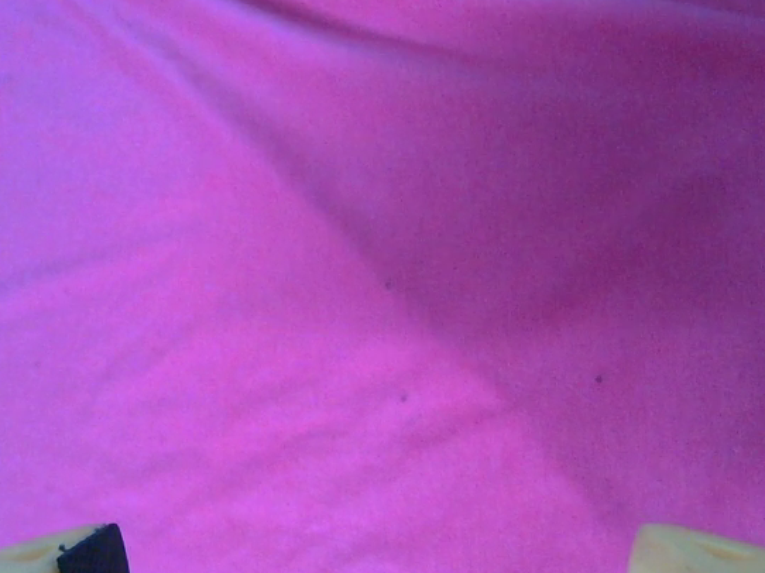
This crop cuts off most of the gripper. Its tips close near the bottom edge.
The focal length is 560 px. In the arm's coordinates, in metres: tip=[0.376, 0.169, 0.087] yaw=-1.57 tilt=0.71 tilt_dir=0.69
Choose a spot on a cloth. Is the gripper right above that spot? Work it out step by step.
Cloth: at (378, 302)
Where the gripper would land: (503, 483)
Offset right in the image ≈ -0.039 m
Offset up in the image ≈ 0.055 m
Image right, in the arm's axes = (cos(yaw), sin(yaw)) = (cos(-1.57), sin(-1.57)) = (0.001, -1.000)
Image up, in the arm's axes = (-sin(yaw), cos(yaw)) = (1.000, 0.001)
Move = offset right × image right + offset up × image up = -0.039 × (0.001, -1.000) + 0.055 × (1.000, 0.001) = (0.055, 0.039) m
New position = tip + move = (0.376, 0.169) + (0.055, 0.039) = (0.431, 0.208) m
Length of the move = √(0.055² + 0.039²) = 0.067 m
Lined up (within 0.02 m)? 0.067 ≥ 0.02, so no
